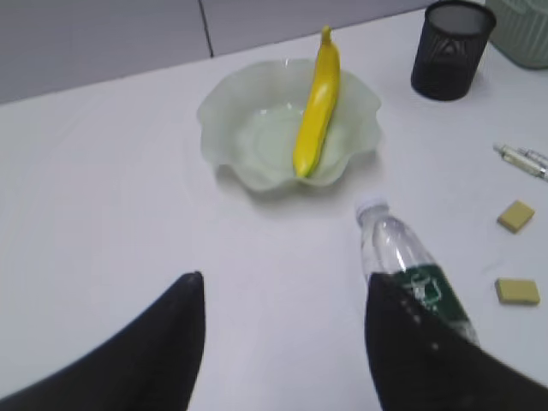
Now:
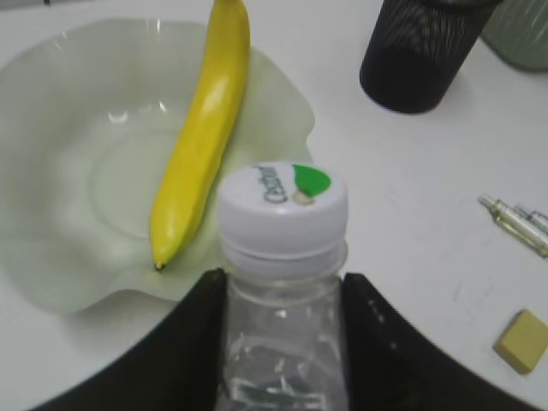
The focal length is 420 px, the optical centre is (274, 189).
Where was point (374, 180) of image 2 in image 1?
[421, 140]
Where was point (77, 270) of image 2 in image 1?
[260, 181]
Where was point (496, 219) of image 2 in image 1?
[503, 157]
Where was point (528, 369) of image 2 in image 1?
[516, 229]
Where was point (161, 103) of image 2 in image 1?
[288, 103]
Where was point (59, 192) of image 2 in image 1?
[240, 152]
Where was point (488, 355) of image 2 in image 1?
[493, 225]
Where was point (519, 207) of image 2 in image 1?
[520, 149]
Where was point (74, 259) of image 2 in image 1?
[256, 178]
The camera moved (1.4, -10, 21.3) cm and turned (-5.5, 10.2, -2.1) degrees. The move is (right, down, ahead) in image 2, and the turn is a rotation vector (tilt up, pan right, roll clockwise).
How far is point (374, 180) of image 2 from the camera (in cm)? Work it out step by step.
Same point in image 1: (421, 140)
Lens distortion: small
Without the rotation = (421, 140) rotated by (5.5, -10.2, 2.1) degrees = (345, 106)
Parallax in y = 106 − 180 = -74 px
Pixels from centre = 106 − 189 = -83 px
Depth = (focal length × move down − pixels from centre × move ahead) / parallax = (420 × (-10) − (-83) × 21.3) / (-74) = (-4200 − (-1767.9)) / (-74) = -2432.1 / (-74) = 32.9 cm
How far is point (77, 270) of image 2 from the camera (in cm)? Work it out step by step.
Same point in image 1: (260, 181)
Lens distortion: small
Without the rotation = (260, 181) rotated by (5.5, -10.2, 2.1) degrees = (185, 138)
Parallax in y = 138 − 270 = -132 px
Pixels from centre = 138 − 189 = -51 px
Depth = (focal length × move down − pixels from centre × move ahead) / parallax = (420 × (-10) − (-51) × 21.3) / (-132) = (-4200 − (-1086.3)) / (-132) = -3113.7 / (-132) = 23.6 cm
